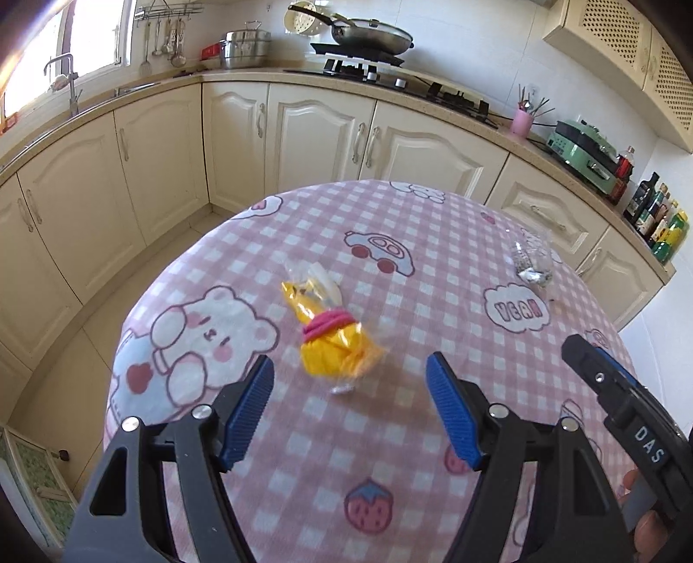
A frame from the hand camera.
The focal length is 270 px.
Seen from the camera, the pink checked tablecloth located at (x=390, y=454) lies at a depth of 13 centimetres.
The camera is separated from pixel (x=260, y=121) by 83 centimetres.
Relative to the camera, pixel (x=150, y=323) sits at a depth of 15 centimetres.
